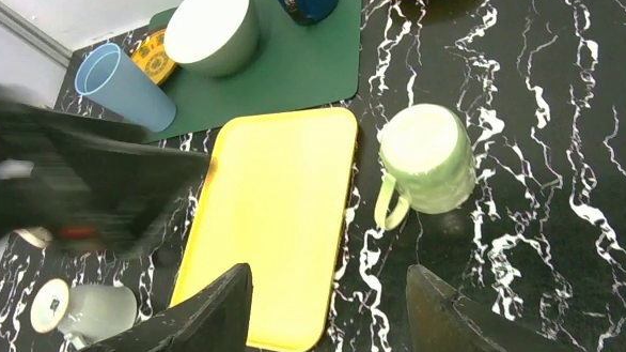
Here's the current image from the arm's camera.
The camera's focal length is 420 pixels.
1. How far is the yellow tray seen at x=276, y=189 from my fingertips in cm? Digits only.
41.0
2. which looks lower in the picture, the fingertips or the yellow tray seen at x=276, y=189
the fingertips
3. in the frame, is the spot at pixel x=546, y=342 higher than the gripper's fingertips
no
